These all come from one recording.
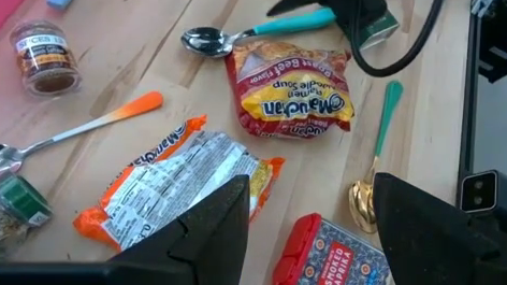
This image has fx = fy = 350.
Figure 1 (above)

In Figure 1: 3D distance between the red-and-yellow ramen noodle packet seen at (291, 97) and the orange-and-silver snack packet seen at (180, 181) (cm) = 12.6
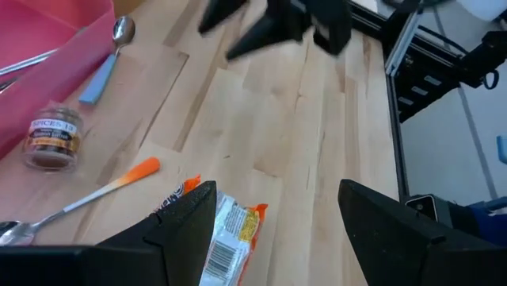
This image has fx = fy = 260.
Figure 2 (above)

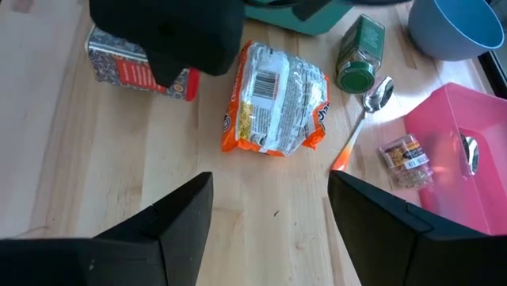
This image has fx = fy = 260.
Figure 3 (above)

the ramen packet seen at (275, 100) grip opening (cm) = 10.6
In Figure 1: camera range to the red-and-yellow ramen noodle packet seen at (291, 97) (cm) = 32.8
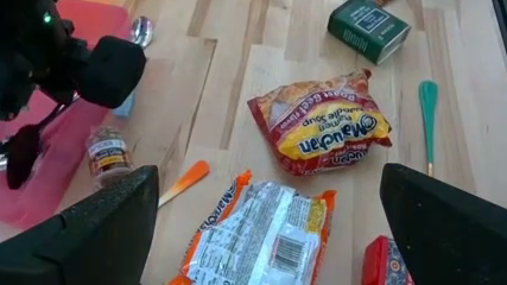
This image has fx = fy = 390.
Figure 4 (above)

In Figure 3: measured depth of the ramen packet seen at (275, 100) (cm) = 25.8
